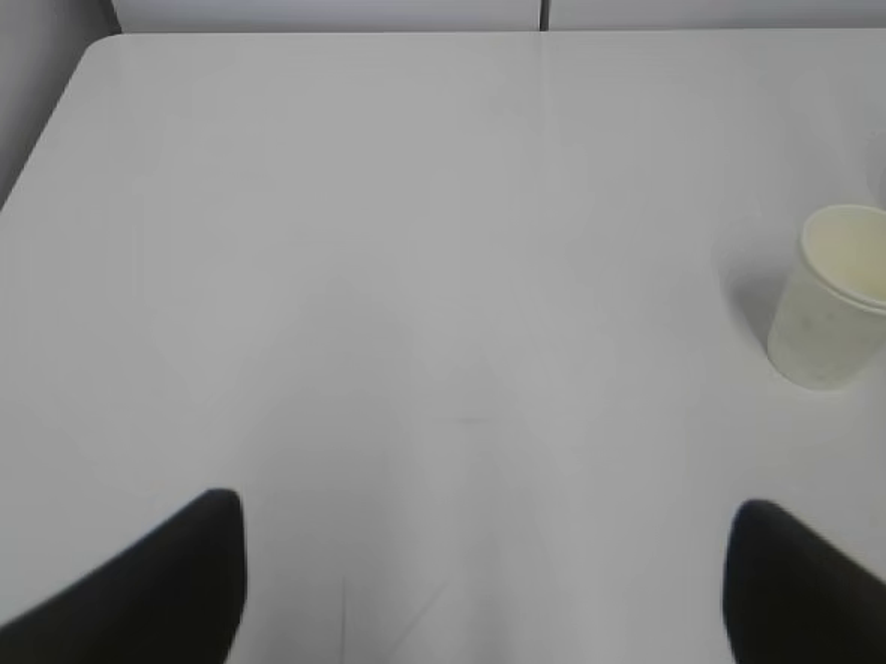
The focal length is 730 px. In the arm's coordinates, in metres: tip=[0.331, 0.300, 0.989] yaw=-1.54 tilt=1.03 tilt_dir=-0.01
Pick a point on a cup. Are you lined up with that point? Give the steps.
Cup: at (852, 297)
Spot straight below the gripper: below the image
Error right in the image ≈ 0.188 m
Error up in the image ≈ 0.196 m
Image right, in the arm's axes = (cos(yaw), sin(yaw)) = (cos(-1.54), sin(-1.54)) = (0.031, -1.000)
Image up, in the arm's axes = (-sin(yaw), cos(yaw)) = (1.000, 0.031)
Move = error right × image right + error up × image up = 0.188 × (0.031, -1.000) + 0.196 × (1.000, 0.031) = (0.202, -0.182) m
New position = tip + move = (0.331, 0.300) + (0.202, -0.182) = (0.533, 0.118) m
Length of the move = √(0.202² + (-0.182)²) = 0.272 m
Lined up (within 0.02 m)? 0.272 ≥ 0.02, so no
